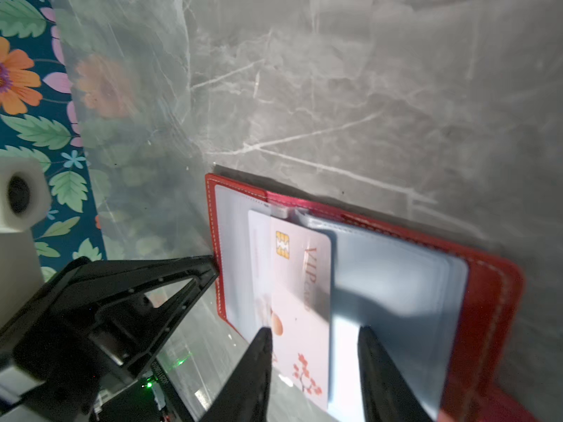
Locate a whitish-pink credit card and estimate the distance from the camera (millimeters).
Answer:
(299, 292), 121 millimeters

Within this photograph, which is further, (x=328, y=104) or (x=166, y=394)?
(x=166, y=394)

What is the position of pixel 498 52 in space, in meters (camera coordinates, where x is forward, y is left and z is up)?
(0.054, -0.055, 0.038)

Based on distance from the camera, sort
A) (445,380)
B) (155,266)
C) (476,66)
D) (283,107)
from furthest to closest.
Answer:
1. (155,266)
2. (283,107)
3. (445,380)
4. (476,66)

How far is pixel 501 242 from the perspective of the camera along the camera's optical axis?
0.06 m

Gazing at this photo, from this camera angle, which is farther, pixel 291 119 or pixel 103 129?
pixel 103 129

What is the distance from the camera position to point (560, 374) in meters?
0.06

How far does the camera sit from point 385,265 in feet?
0.28

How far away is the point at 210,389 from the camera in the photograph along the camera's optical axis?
0.26 metres

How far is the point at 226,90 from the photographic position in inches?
5.24

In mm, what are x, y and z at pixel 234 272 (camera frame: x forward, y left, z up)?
(165, 30, -39)

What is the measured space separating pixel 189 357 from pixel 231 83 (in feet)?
0.91

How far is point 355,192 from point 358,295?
1.59 inches

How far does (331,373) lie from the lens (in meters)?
0.12

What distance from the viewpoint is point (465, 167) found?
64mm

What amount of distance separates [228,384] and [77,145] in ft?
2.01

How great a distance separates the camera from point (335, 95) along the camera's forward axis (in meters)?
0.09

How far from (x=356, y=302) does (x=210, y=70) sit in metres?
0.14
